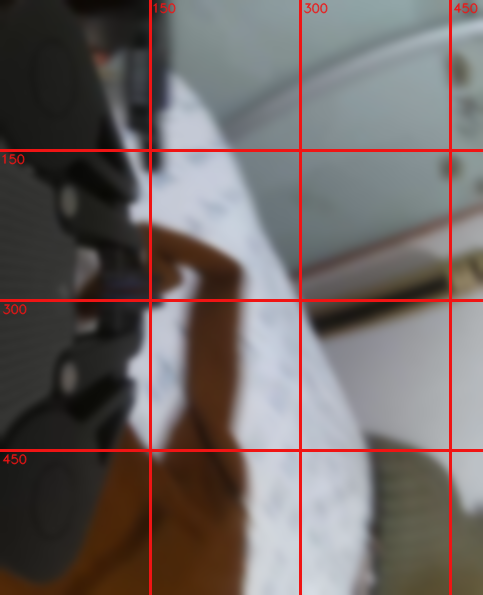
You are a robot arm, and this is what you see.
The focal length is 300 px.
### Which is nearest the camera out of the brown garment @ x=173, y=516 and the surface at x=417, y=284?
the brown garment @ x=173, y=516

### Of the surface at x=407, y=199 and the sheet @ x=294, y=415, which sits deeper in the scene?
the surface at x=407, y=199

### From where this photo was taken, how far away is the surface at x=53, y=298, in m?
0.05 m

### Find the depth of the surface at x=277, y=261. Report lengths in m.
0.51 m

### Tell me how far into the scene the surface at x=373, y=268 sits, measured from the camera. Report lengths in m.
1.15 m

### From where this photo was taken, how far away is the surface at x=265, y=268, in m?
0.44 m

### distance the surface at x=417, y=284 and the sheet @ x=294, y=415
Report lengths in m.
0.68 m

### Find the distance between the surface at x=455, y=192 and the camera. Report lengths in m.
0.83 m

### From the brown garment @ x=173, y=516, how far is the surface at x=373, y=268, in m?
1.16 m

